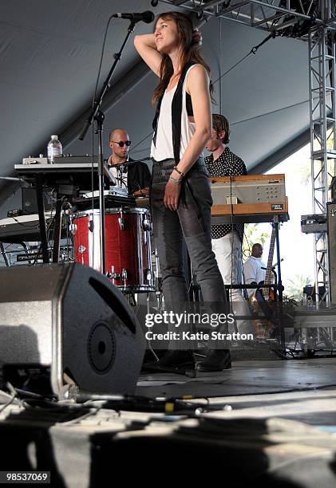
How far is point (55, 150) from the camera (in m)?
4.168
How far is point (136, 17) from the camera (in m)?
3.223
